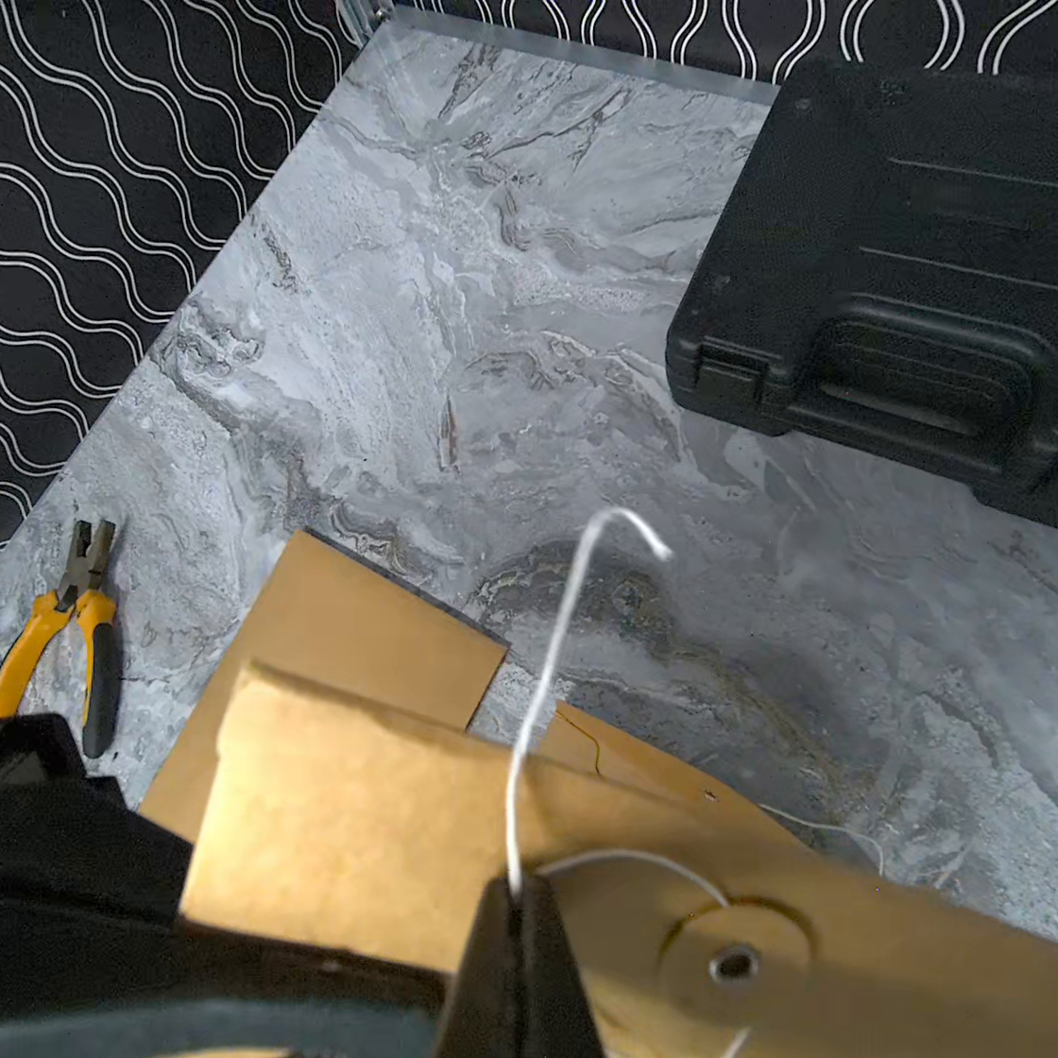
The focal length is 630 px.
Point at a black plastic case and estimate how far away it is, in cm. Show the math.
Location: (995, 297)
Edge pixels: (931, 472), (1057, 81)
Span in the image = √((1057 - 931)² + (472 - 81)²) = 411 px
Physical span ≈ 19.3 cm
Depth = focal length · physical span / span in the image = 630 · 19.3 / 411 = 29.6 cm
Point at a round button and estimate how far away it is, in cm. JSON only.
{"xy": [732, 959], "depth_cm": 10.0}
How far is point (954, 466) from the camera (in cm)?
30.5
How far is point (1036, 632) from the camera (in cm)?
30.2
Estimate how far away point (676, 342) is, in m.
0.334
